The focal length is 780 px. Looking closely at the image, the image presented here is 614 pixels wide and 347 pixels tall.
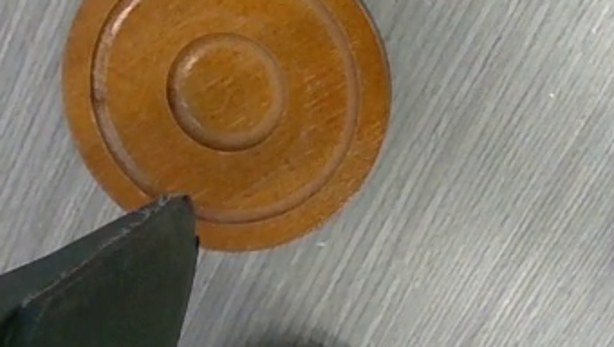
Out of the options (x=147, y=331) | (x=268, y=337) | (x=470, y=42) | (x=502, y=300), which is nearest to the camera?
(x=147, y=331)

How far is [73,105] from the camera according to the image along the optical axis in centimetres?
27.5

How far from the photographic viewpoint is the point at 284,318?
296 mm

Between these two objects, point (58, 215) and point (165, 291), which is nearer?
point (165, 291)

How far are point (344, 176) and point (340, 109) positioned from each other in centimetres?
2.3

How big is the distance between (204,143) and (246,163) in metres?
0.02

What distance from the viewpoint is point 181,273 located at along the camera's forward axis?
149 millimetres

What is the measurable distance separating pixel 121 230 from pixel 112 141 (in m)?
0.15

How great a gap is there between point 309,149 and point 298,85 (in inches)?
0.86

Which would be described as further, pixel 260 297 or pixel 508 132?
pixel 260 297

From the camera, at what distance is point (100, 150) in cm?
27.8

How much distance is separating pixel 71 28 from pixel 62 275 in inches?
6.89

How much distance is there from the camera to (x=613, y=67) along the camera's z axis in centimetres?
25.0

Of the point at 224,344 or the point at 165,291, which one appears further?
the point at 224,344

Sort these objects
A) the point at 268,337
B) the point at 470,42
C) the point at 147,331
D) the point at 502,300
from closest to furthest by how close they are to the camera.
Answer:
1. the point at 147,331
2. the point at 470,42
3. the point at 502,300
4. the point at 268,337

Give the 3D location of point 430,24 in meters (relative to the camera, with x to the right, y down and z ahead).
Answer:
(0.042, -0.050, 0.257)

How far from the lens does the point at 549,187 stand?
0.868 ft

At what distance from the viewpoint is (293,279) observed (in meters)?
0.29

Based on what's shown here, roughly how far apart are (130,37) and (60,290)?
0.17m

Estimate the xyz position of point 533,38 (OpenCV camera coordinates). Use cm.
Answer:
(7.6, -4.5, 25.2)

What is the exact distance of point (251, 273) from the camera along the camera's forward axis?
294mm

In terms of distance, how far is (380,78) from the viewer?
0.26 m

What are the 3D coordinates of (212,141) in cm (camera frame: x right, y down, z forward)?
(-3.1, -1.1, 27.5)
